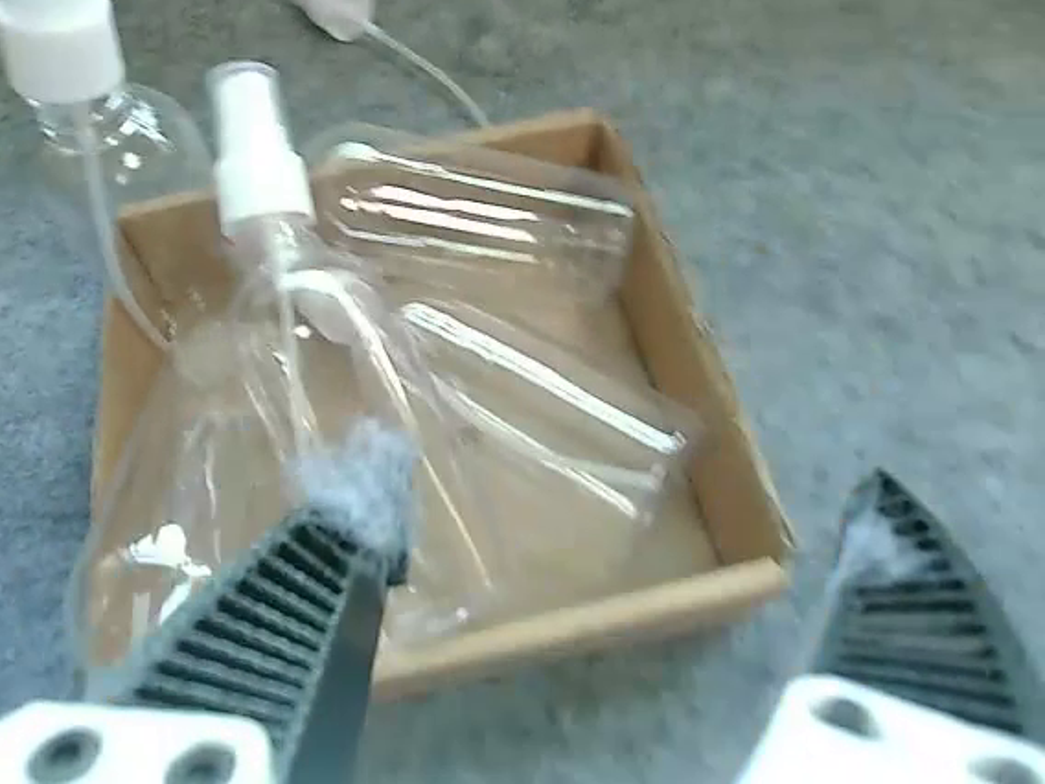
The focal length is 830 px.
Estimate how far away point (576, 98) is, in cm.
30.6
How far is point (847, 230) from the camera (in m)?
0.263
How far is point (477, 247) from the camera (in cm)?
26.6
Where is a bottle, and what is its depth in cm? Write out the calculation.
Pixel: (466, 218)
Edges: (450, 290), (480, 147)
Span in the image = sqrt((480 - 450)^2 + (290 - 147)^2) = 146 px
Actual span: about 4.5 cm
Distance = focal length * actual span / span in the image = 830 * 4.5 / 146 = 25.6 cm
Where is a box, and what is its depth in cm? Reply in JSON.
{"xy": [723, 554], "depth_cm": 21.3}
